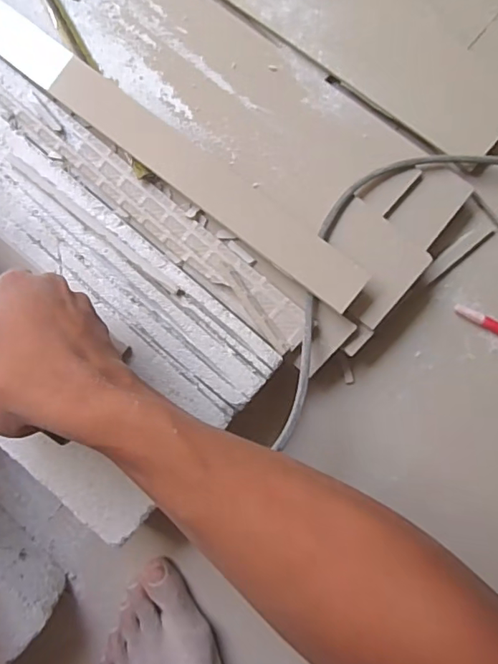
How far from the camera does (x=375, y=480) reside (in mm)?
489

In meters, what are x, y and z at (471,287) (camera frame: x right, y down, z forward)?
(0.191, -0.043, 0.480)

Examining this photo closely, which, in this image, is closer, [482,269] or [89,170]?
[89,170]

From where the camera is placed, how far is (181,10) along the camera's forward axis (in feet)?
1.36

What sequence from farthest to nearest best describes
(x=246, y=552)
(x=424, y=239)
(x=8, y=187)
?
(x=424, y=239), (x=8, y=187), (x=246, y=552)

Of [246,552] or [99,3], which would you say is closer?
[246,552]

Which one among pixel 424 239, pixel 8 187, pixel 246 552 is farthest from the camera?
pixel 424 239

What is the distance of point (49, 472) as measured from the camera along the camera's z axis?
396mm

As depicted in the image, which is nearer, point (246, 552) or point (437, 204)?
point (246, 552)

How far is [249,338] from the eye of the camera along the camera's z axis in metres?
0.41

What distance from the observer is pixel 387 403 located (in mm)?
489

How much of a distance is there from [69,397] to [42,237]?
185mm

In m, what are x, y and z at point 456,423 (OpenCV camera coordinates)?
(0.176, 0.076, 0.491)

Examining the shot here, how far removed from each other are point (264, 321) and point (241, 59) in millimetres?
228

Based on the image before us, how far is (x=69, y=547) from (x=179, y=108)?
1.341ft

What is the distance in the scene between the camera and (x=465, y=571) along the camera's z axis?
27.1 centimetres

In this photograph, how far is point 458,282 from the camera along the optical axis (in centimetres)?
47.9

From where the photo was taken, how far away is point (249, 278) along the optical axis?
0.42 m

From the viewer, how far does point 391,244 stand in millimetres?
438

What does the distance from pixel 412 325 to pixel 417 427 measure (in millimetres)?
91

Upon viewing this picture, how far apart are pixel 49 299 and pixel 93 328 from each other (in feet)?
0.11

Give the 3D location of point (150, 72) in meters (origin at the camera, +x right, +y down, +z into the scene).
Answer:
(-0.085, -0.226, 0.412)

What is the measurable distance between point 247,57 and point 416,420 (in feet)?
1.16
